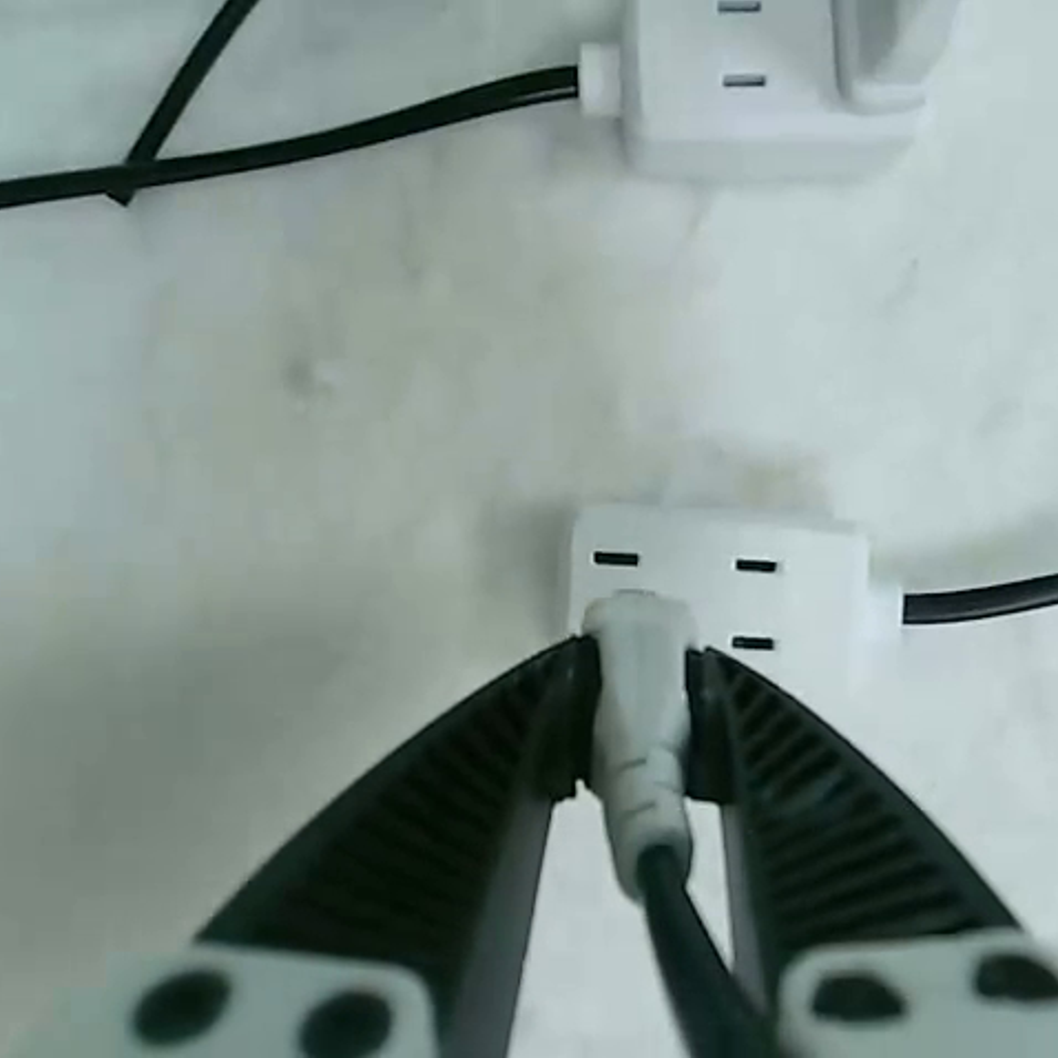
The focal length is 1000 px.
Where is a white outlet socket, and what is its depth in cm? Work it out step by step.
Position in the image: (731, 574)
Edge pixels: (569, 573), (860, 617)
Span in the image = √((860 - 569)² + (617 - 573)²) = 294 px
Actual span ≈ 4.8 cm
Distance from the camera = focal length × actual span / span in the image = 1000 × 4.8 / 294 = 16.3 cm
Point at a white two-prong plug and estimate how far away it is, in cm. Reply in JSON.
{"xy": [634, 696], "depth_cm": 12.3}
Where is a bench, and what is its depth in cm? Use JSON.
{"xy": [297, 441], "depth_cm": 16.9}
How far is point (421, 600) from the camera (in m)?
0.170
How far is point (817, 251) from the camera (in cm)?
17.3
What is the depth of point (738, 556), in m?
0.164
